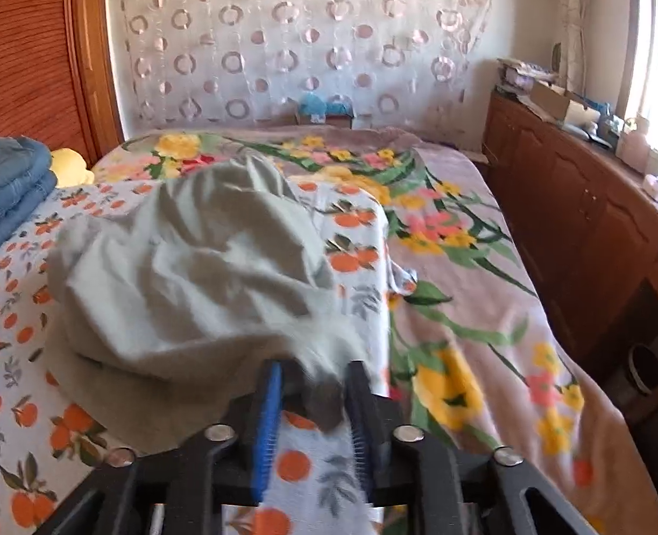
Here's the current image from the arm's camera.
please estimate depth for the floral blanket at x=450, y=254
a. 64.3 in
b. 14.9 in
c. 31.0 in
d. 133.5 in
c
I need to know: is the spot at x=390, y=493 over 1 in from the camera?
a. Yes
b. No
a
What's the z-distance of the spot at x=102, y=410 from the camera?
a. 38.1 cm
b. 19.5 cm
b
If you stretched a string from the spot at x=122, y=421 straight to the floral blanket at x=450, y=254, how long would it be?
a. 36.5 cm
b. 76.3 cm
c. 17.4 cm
b
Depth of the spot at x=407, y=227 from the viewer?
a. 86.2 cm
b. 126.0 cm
a
